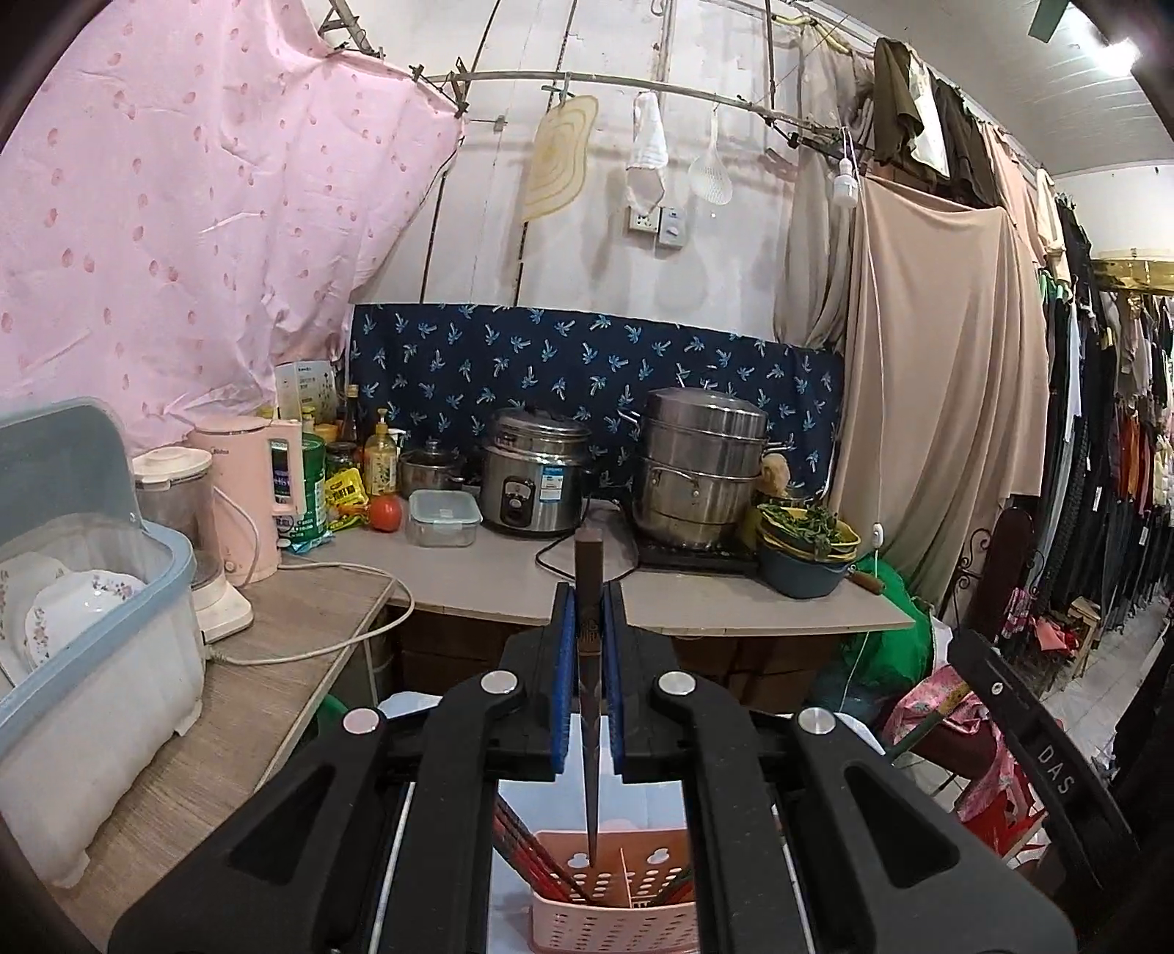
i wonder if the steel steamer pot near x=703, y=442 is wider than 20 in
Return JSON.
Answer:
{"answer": false}
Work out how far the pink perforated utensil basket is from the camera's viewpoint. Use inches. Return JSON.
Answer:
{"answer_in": 9.5}
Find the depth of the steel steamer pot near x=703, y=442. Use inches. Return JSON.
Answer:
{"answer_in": 34.6}
